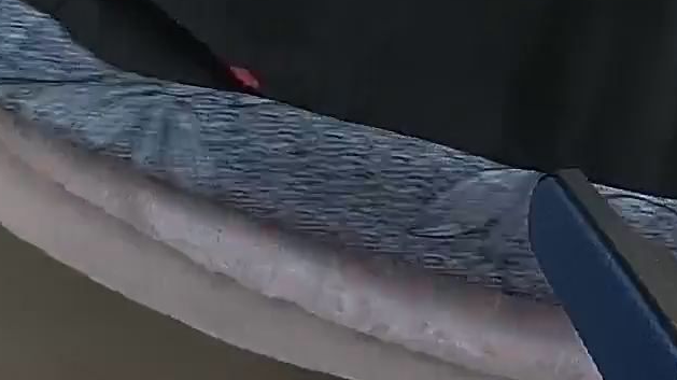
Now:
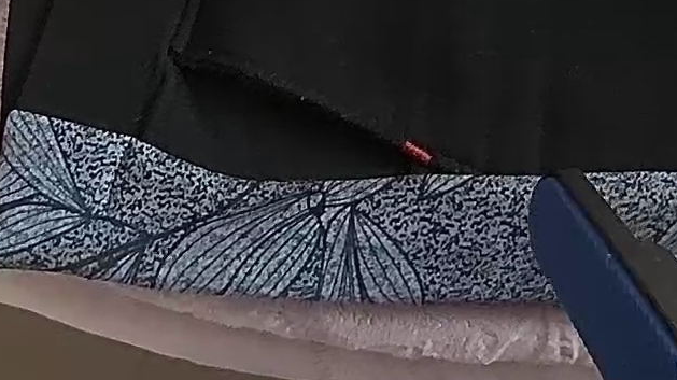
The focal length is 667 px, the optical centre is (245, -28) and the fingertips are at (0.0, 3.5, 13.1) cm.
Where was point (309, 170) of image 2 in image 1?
[162, 72]
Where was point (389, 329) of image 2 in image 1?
[189, 224]
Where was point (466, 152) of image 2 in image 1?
[284, 87]
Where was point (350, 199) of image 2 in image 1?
[180, 93]
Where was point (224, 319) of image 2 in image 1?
[68, 180]
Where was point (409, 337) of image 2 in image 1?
[205, 239]
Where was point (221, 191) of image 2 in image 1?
[92, 68]
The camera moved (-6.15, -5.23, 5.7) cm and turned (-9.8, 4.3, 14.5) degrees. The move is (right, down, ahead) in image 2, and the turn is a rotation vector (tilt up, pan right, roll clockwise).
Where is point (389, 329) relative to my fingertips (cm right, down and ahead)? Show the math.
In image 1: (189, 224)
Lens distortion: too large to triangulate
Depth by eye ~ 17.3 cm
Right of the camera ~ 4.2 cm
Down from the camera ~ 10.5 cm
Offset = (right, down, depth) - fingertips = (4.2, 10.5, 17.3) - (0.0, 3.5, 13.1) = (4.2, 7.0, 4.2) cm
Is that point where the fingertips would close? no
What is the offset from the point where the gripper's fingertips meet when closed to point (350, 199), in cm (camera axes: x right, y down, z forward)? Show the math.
In image 1: (180, 93)
Lens distortion: small
With the camera's turn undone = (180, 93) rotated by (9.8, -4.3, -14.5) degrees = (149, -2)
Shift in x = 149 - 350 = -201 px
Pixels from centre = 149 - 245 = -96 px
Depth = (focal length * move right - pixels from centre * move ahead) / shift = (667 * (-6.15) - (-96) * 5.7) / (-201) = (-4102.05 - (-547.2)) / (-201) = -3554.85 / (-201) = 17.7 cm
Right of the camera ~ 2.9 cm
Down from the camera ~ 6.3 cm
Offset = (right, down, depth) - fingertips = (2.9, 6.3, 17.7) - (0.0, 3.5, 13.1) = (2.9, 2.8, 4.6) cm
Is that point where the fingertips would close? no
